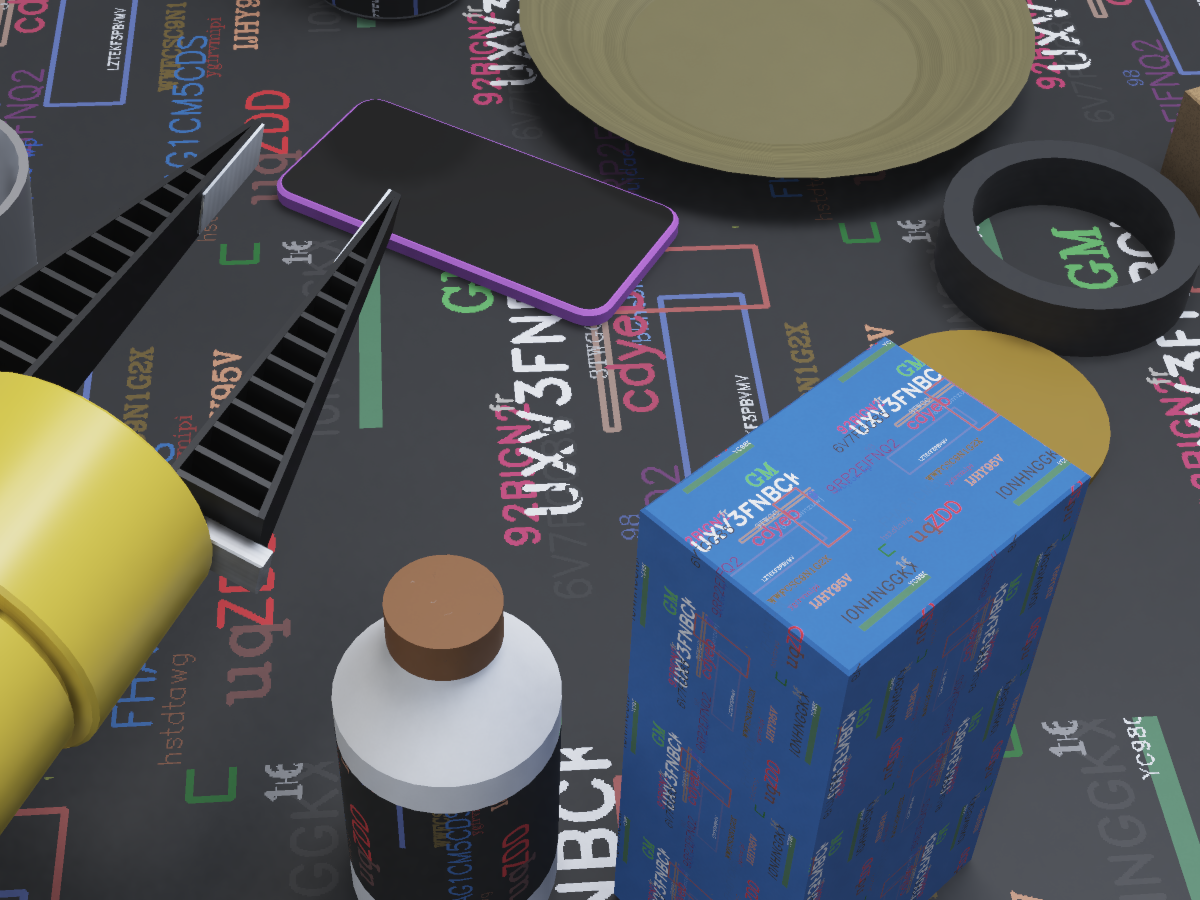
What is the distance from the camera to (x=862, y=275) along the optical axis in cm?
76.3

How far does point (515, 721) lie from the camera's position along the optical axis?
504 mm

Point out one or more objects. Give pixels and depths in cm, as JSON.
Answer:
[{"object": "phone", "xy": [483, 210], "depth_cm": 77.0}]

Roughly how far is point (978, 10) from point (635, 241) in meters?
0.21

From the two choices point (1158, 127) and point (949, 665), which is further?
point (1158, 127)

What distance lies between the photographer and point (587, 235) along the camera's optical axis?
2.500 feet

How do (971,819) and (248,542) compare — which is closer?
(248,542)

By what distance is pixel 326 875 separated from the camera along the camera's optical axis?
578 mm

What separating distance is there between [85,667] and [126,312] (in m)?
0.12

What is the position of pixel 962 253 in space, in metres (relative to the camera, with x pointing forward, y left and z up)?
(0.737, -0.134, 0.073)

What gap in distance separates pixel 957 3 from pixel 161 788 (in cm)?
49.2

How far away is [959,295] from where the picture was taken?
749mm

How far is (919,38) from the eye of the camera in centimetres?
86.1

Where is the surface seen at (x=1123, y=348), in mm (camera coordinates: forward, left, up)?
(737, -194, 38)

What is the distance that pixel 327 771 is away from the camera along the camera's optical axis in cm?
60.3

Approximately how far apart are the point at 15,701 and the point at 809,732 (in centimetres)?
17.4

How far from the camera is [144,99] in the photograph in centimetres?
82.5

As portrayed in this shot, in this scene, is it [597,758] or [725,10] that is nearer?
[597,758]
